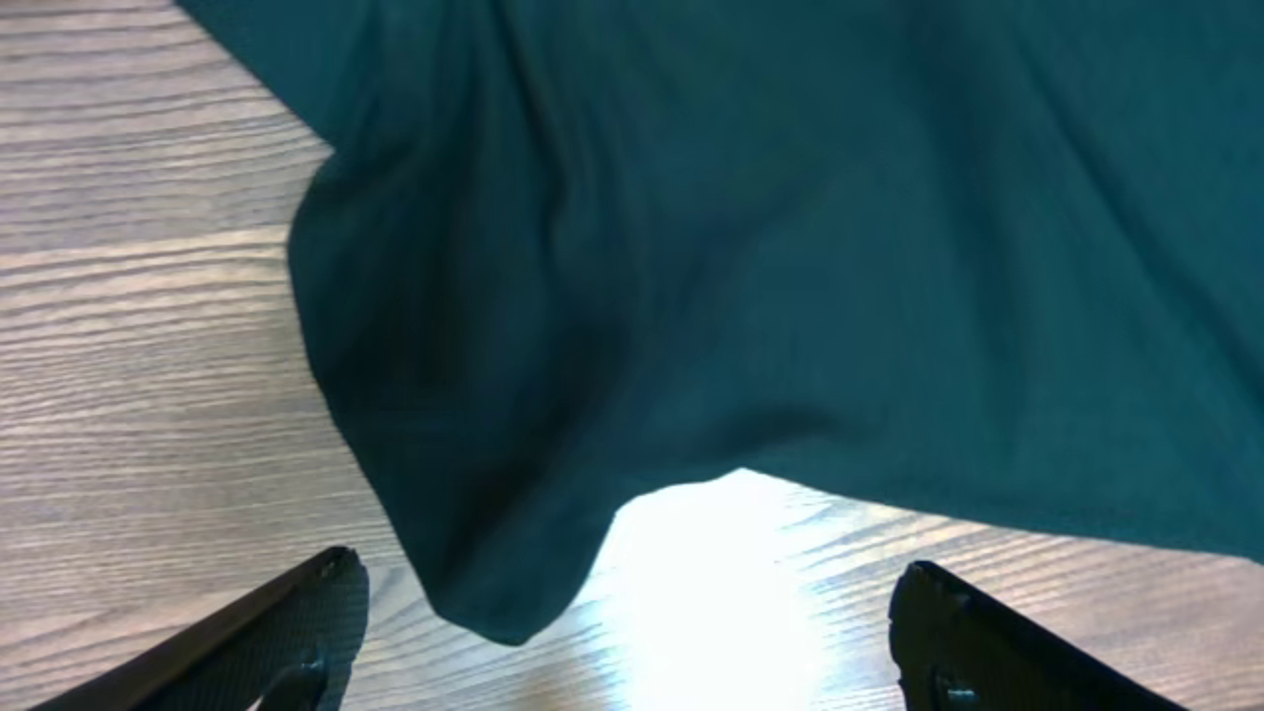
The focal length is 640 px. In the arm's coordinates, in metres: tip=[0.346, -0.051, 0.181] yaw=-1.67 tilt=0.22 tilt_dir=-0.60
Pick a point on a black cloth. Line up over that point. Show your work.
Black cloth: at (832, 243)
Where the gripper would land: (586, 324)
Error right in the image ≈ 0.106 m
Error up in the image ≈ 0.033 m
Image right, in the arm's axes = (cos(yaw), sin(yaw)) = (cos(-1.67), sin(-1.67)) = (-0.099, -0.995)
Image up, in the arm's axes = (-sin(yaw), cos(yaw)) = (0.995, -0.099)
Move = error right · image right + error up · image up = 0.106 · (-0.099, -0.995) + 0.033 · (0.995, -0.099) = (0.022, -0.109) m
Target = tip + move = (0.346, -0.051) + (0.022, -0.109) = (0.368, -0.160) m
Length of the move = √(0.022² + (-0.109)²) = 0.111 m
Lined up to begin with (within 0.02 m)? 0.111 ≥ 0.02, so no
